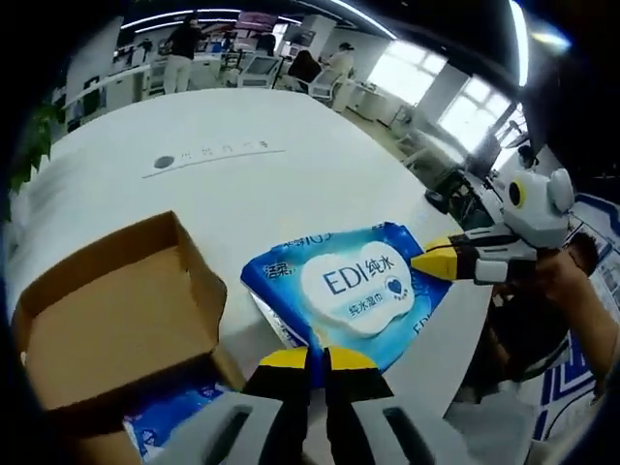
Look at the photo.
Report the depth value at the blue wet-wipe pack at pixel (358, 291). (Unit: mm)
It's roughly 139 mm from the lens.
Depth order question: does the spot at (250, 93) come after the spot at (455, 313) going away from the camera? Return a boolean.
true
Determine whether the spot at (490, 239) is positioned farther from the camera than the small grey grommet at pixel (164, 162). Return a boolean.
false
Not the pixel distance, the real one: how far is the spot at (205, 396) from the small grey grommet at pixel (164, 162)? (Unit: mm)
Looks like 367 mm.
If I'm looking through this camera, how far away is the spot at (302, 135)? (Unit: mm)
I'd estimate 471 mm.
